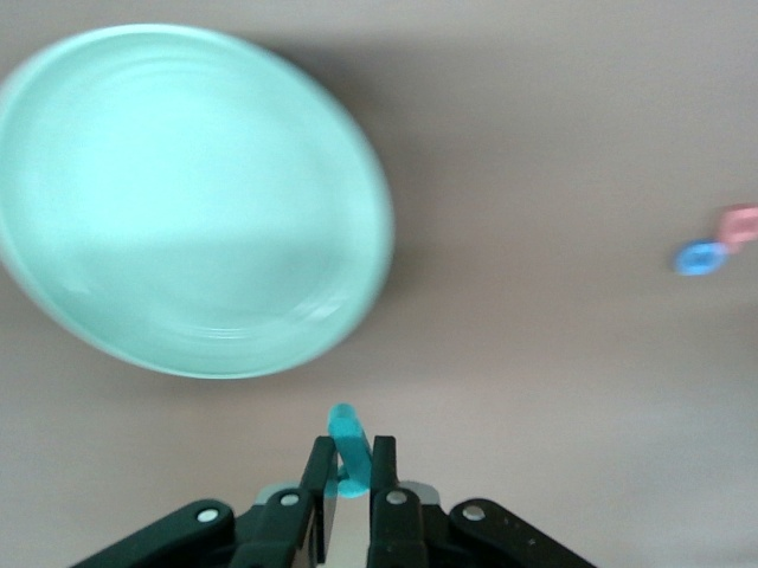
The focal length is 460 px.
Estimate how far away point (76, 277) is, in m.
0.267
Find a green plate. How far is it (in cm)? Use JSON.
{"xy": [196, 212], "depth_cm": 26.1}
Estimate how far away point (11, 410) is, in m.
0.331
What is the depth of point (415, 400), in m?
0.361
